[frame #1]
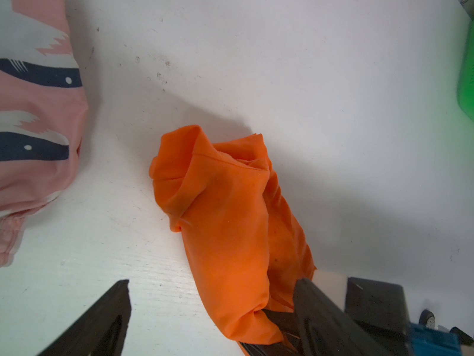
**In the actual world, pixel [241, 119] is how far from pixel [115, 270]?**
19.0 centimeters

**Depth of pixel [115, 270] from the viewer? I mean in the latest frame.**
17.1 centimeters

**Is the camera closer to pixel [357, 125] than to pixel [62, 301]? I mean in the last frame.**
no

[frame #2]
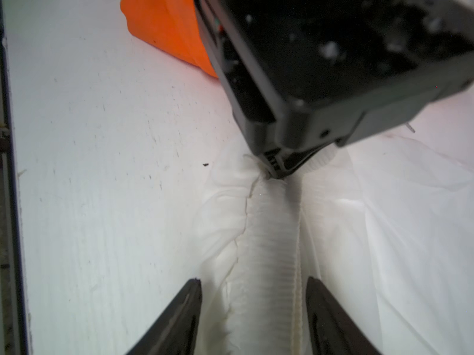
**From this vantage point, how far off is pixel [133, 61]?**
17.7 centimeters

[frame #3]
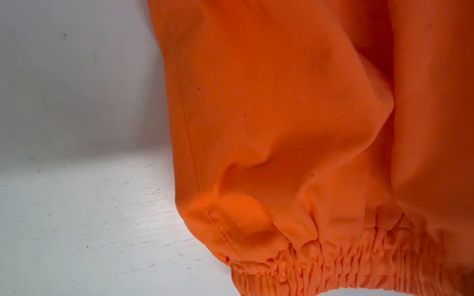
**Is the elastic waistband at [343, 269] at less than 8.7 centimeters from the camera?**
no

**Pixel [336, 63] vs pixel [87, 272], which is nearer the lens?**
pixel [336, 63]

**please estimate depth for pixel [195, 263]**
19.1 centimeters

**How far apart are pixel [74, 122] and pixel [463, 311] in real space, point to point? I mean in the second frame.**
40.5 centimeters

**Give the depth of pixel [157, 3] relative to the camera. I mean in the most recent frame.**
14.1 centimeters

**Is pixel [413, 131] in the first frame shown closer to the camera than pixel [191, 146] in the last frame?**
no

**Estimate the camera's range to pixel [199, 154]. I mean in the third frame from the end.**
14.3 centimeters

